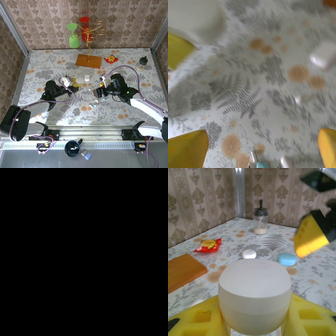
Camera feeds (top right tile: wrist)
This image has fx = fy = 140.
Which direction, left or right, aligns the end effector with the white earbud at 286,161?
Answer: right
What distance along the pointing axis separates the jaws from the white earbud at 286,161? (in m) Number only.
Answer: 0.070
